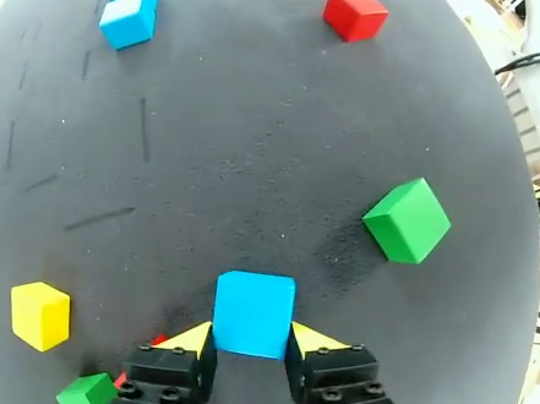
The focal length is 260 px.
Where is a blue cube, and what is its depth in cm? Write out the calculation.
Pixel: (254, 303)
Opposite edges: (215, 309), (291, 319)
Span in the image = √((291 - 215)² + (319 - 309)²) = 77 px
Actual span ≈ 3.1 cm
Distance = focal length × actual span / span in the image = 260 × 3.1 / 77 = 10.5 cm
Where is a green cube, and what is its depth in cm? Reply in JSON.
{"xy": [408, 222], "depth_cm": 9.9}
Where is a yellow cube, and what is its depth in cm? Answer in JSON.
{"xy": [38, 305], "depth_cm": 10.2}
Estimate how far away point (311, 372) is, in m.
0.063
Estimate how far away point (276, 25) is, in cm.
13.5
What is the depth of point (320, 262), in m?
0.127
